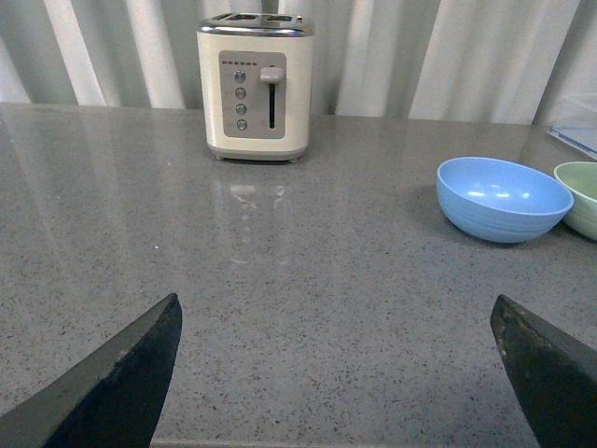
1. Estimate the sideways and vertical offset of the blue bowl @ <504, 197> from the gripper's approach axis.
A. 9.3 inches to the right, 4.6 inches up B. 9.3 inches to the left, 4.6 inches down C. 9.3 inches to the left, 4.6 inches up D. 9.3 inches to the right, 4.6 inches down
D
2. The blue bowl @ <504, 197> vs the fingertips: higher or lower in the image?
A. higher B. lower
A
